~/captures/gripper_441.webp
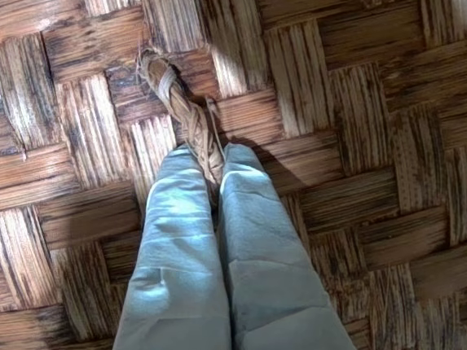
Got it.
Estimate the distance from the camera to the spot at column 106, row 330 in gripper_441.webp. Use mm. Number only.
138
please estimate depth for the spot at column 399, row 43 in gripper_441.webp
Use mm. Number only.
126
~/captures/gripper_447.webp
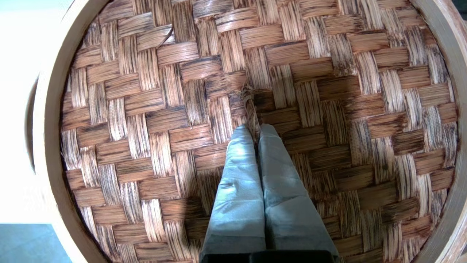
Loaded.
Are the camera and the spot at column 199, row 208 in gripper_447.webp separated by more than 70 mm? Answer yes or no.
yes
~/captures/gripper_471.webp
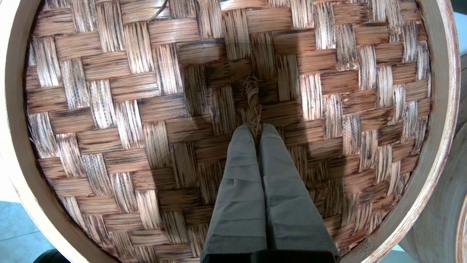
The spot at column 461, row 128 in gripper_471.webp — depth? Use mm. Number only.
173
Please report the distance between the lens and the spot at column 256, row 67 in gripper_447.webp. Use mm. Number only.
151
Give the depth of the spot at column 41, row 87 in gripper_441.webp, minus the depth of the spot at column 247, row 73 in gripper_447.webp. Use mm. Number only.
-32
